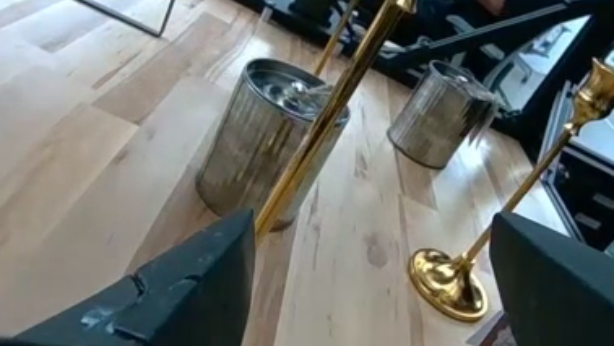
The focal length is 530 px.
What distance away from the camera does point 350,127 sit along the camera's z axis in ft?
1.844

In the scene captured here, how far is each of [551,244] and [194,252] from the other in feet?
0.192

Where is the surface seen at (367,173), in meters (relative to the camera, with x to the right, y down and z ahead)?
(0.058, 0.000, 0.498)

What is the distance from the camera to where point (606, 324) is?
2.71 inches

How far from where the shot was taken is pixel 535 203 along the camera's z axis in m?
0.620

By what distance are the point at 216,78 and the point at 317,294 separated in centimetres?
26.0

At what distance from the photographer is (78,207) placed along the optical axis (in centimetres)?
31.0

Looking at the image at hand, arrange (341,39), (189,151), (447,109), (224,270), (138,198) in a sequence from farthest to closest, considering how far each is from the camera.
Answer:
(341,39) → (447,109) → (189,151) → (138,198) → (224,270)

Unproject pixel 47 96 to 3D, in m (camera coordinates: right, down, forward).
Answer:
(-0.184, -0.055, 0.378)

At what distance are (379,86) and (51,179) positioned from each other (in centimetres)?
48.0

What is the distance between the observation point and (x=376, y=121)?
611 millimetres

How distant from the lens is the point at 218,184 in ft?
1.167

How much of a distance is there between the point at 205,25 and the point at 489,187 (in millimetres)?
379

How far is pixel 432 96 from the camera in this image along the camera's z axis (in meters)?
0.549

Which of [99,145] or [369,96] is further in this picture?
[369,96]

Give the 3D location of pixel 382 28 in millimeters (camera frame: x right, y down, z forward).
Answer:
(23, -44, 158)

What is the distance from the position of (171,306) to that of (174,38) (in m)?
0.518

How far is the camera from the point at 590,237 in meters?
0.849

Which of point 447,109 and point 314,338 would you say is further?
point 447,109

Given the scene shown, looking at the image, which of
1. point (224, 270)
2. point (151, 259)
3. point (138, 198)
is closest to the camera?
point (224, 270)

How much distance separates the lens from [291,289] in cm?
33.2
